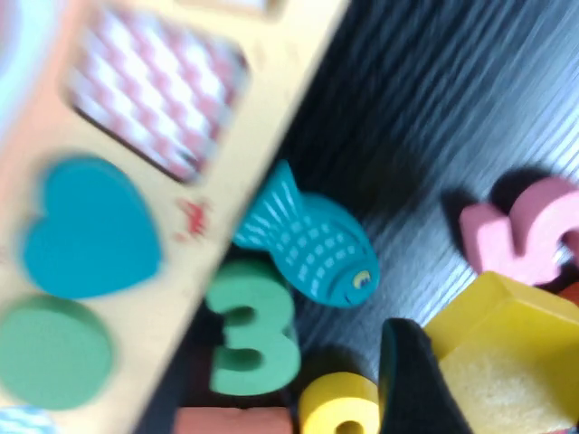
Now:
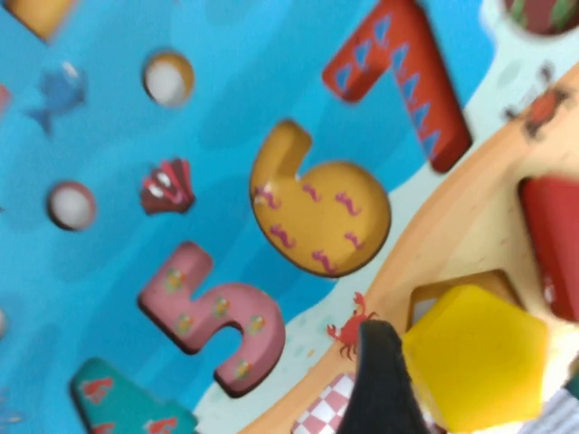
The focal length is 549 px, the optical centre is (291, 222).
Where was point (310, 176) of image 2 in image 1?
out of view
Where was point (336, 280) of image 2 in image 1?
out of view
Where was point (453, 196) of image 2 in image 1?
out of view
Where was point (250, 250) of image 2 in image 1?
out of view
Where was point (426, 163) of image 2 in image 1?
out of view
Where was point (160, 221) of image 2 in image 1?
out of view
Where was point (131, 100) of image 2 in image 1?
out of view
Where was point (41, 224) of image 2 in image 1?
out of view
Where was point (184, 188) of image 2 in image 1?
out of view
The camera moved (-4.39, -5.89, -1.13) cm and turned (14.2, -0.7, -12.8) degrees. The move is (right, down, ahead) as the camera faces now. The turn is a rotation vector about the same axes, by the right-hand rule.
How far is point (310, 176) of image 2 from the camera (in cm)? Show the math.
Same point in image 1: out of view, so can't triangulate
Depth ≈ 13.4 cm
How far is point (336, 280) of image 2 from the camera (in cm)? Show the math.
Same point in image 1: out of view, so can't triangulate
Depth ≈ 13.8 cm
